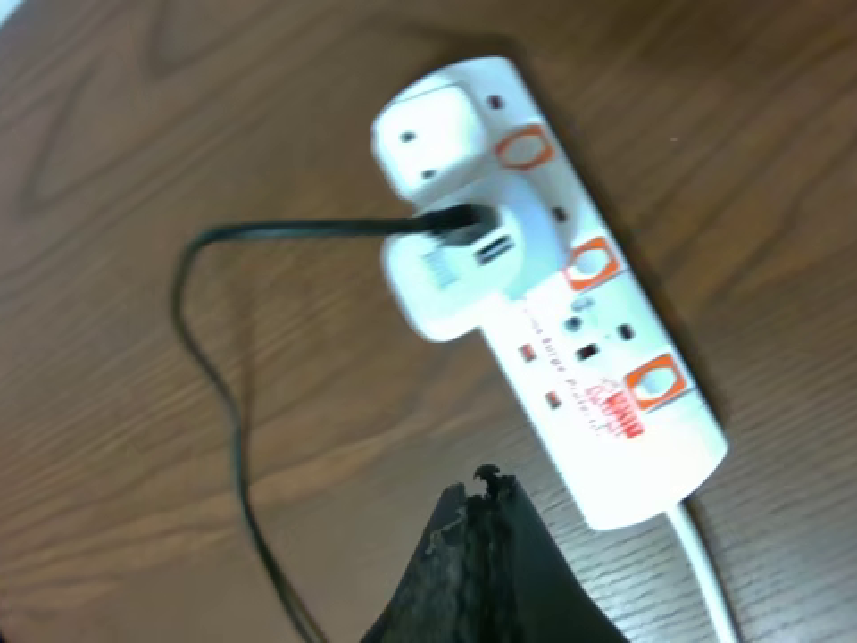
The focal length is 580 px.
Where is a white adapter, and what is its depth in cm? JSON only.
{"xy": [527, 279], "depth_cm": 21.8}
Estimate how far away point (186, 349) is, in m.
0.341
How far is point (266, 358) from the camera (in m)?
0.324
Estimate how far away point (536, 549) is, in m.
0.070
